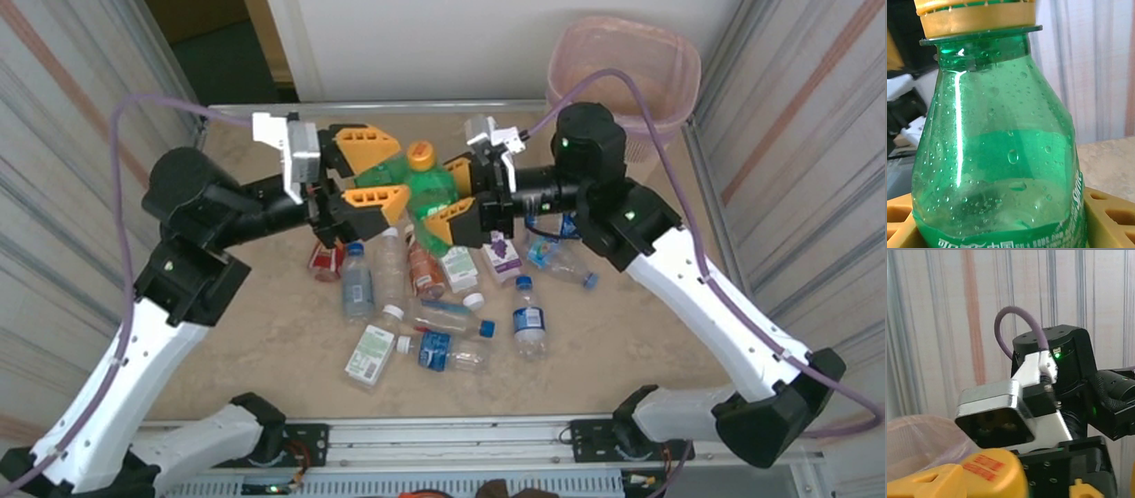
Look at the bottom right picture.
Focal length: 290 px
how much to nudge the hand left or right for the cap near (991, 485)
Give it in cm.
left: 2
